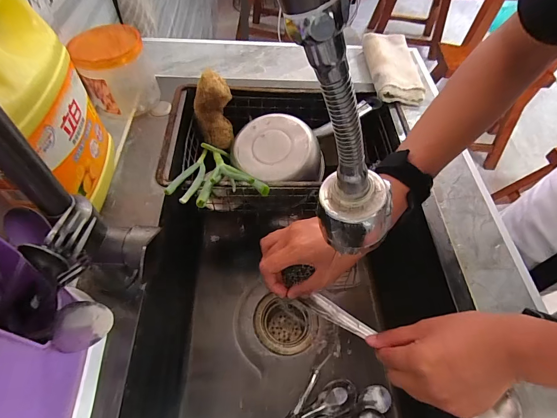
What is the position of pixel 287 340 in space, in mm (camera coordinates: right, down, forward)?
(17, 240, 586)

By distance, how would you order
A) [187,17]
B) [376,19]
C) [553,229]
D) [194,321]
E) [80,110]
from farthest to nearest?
[376,19], [187,17], [194,321], [553,229], [80,110]

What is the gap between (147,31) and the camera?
0.64m

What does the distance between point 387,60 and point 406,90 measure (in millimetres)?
74

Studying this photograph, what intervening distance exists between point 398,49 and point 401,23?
197.7cm

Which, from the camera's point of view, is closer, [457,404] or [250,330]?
[457,404]

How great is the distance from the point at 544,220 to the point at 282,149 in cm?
40.5

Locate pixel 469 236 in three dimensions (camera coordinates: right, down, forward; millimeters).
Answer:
(255, 37, 426)

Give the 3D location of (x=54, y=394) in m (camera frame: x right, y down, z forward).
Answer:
(-0.167, 0.138, 0.239)

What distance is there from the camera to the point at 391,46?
0.63m

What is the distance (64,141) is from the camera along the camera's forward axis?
1.042ft

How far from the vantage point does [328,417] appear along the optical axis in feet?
1.53

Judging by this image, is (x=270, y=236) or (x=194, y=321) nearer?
(x=270, y=236)

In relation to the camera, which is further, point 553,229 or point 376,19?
point 376,19

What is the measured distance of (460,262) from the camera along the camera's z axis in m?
0.40

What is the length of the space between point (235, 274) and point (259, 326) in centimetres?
20.9

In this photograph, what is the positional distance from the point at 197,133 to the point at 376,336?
1.389 feet

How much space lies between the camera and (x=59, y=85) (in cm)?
31.4

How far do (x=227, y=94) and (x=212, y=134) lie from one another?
0.07 m

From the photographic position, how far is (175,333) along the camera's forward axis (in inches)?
26.61

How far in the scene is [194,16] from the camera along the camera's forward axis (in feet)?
4.84

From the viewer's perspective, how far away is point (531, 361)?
0.24 meters

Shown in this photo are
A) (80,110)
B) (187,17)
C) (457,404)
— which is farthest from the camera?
(187,17)
